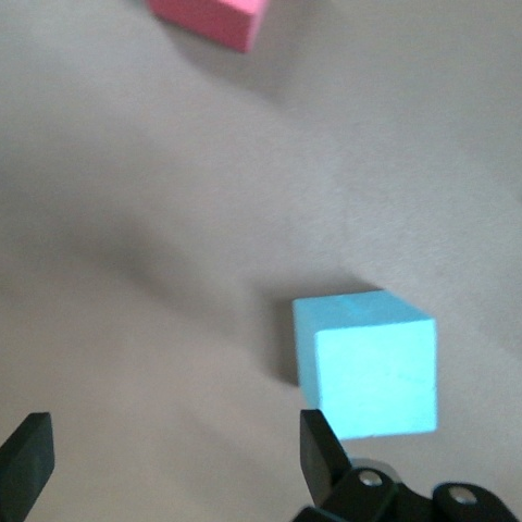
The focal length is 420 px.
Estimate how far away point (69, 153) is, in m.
0.246
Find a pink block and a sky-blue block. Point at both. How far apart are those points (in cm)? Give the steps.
Pink block: pixel (230, 22), depth ≈ 20.4 cm
Sky-blue block: pixel (365, 345), depth ≈ 20.7 cm
Offset across the image ≈ 17.2 cm
Depth offset = 20.7 − 20.4 = 0.3 cm
Total distance = √(offset across the image² + depth offset²) = √(17.2² + 0.3²) = 17.2 cm
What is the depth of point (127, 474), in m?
0.285
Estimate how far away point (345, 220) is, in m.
0.251
